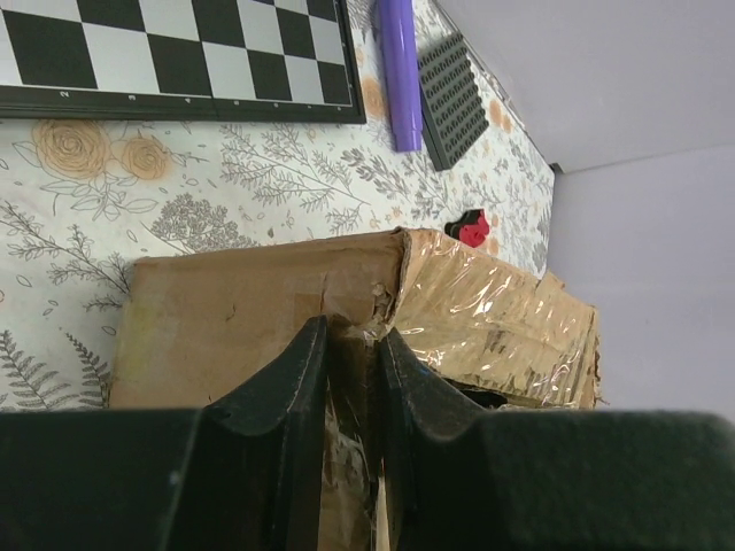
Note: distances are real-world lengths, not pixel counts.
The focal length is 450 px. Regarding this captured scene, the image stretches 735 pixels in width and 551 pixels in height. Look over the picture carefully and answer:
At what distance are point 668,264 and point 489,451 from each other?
0.85m

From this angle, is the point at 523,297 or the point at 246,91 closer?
the point at 523,297

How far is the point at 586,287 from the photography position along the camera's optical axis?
0.79 m

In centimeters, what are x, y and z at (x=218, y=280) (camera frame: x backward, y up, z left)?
(-19.3, 0.0, 6.0)

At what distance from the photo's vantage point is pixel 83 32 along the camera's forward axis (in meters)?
0.24

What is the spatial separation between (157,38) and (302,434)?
293 mm

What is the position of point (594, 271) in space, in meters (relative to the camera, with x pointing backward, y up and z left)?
(-0.795, 0.015, -0.419)

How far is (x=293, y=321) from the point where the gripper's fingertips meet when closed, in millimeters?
21

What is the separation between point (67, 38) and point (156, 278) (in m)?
0.14

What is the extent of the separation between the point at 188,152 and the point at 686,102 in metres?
0.73

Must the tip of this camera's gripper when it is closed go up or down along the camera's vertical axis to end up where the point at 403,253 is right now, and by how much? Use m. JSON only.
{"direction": "up", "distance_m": 0.026}

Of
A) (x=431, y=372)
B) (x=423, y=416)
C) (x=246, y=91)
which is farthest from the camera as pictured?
(x=246, y=91)

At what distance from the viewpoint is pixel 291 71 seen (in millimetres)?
350

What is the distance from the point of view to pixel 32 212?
0.788 feet

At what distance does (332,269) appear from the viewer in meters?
0.14

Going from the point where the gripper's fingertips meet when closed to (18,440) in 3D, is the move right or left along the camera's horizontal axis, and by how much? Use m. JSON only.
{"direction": "left", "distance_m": 0.023}

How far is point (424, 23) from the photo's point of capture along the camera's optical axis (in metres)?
0.53

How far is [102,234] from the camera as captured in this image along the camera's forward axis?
0.873 ft

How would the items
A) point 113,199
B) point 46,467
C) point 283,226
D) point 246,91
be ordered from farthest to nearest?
point 283,226 → point 246,91 → point 113,199 → point 46,467

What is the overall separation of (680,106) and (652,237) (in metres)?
0.21

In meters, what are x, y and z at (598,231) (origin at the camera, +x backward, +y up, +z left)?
(-0.813, 0.088, -0.437)

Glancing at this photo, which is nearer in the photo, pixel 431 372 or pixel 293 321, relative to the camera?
pixel 431 372

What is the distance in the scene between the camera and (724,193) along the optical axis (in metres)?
0.71

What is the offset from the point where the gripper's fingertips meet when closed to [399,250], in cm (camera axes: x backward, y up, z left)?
(1.9, 2.6, -1.3)

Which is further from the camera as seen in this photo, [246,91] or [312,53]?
[312,53]

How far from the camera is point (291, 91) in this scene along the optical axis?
350 mm

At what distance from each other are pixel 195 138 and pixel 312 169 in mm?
109
